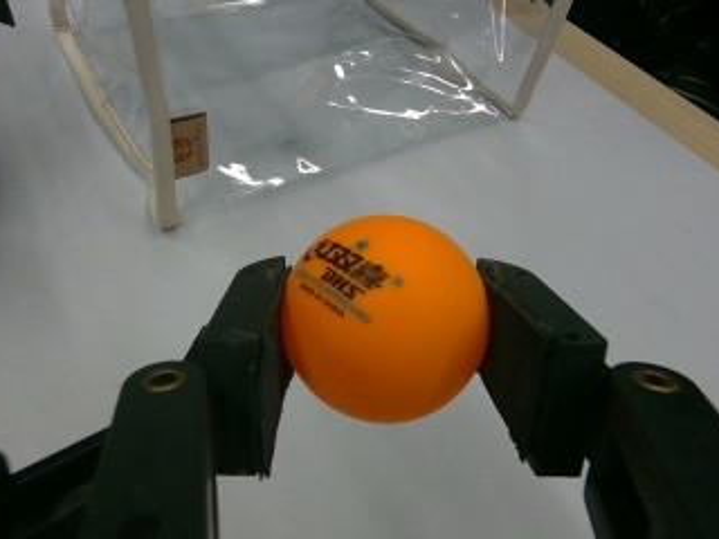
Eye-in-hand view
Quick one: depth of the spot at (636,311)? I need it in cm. Around 25.2 cm.
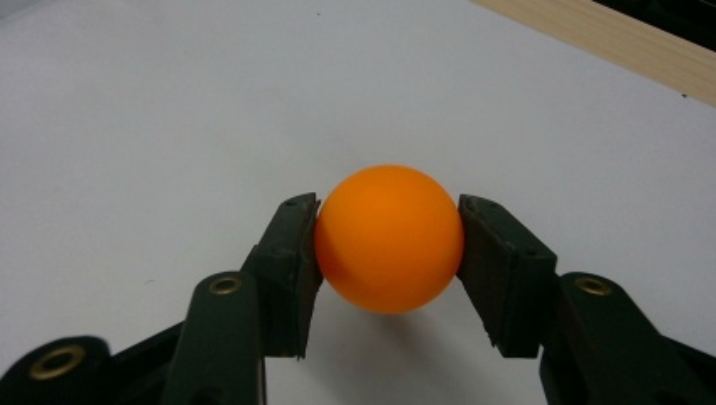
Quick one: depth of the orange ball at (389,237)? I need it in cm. Around 7.5 cm.
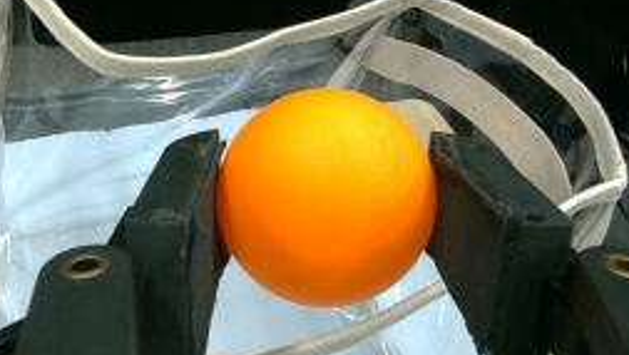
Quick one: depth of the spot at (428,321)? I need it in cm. Around 39.7 cm.
